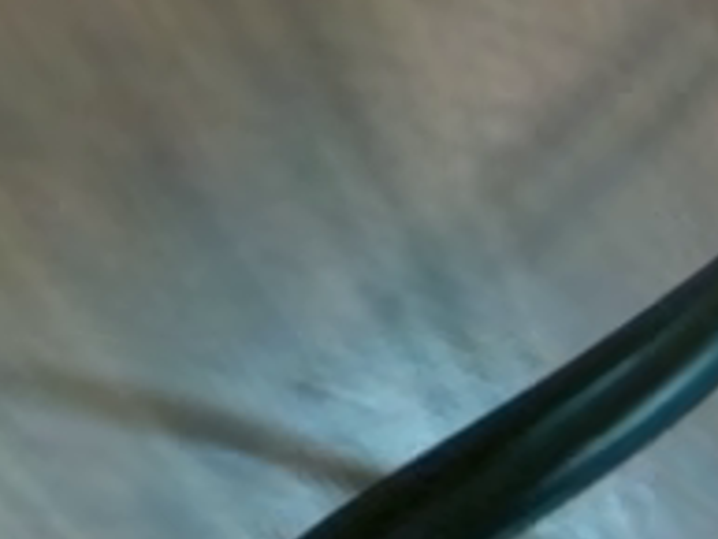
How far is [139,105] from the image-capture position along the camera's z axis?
9.8cm

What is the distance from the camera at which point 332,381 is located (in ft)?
0.392

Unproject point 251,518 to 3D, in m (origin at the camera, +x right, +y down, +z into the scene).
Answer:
(-0.011, 0.026, 0.126)

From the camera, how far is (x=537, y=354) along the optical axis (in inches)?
4.96

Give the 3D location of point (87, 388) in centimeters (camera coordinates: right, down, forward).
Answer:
(-2.5, 1.1, 11.1)

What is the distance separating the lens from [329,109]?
0.104 metres

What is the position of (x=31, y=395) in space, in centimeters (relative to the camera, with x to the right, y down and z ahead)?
(-3.0, 1.2, 11.0)

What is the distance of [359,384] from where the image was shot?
0.121 m

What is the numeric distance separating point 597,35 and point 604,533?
60 mm

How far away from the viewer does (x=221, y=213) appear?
0.348 feet

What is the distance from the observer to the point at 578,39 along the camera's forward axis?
108mm

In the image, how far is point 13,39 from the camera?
92 millimetres

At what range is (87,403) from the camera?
112 millimetres
